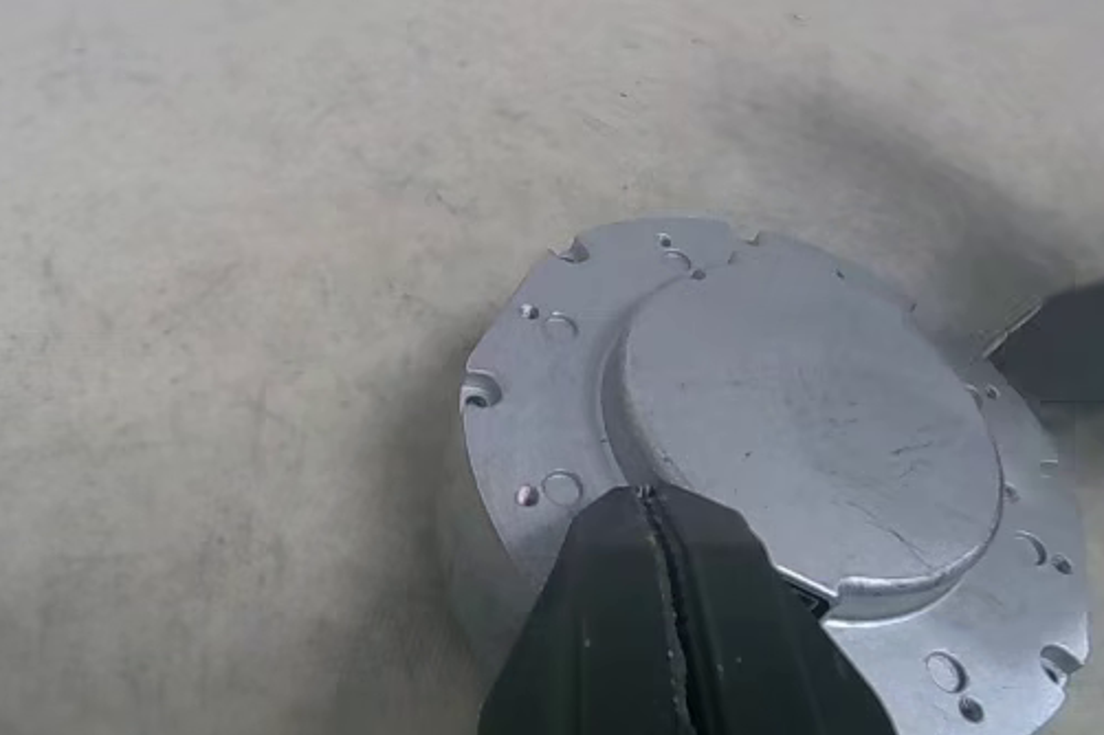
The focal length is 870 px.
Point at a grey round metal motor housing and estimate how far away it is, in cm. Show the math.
Location: (755, 375)
Endpoints: (461, 405), (1083, 567)
Apparent size = sqrt((1083 - 461)^2 + (567 - 405)^2) = 643 px
True size ≈ 9.1 cm
Depth = focal length * true size / apparent size = 870 * 9.1 / 643 = 12.3 cm
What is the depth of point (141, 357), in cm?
14.1
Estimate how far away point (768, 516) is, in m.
0.107
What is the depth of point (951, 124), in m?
0.274
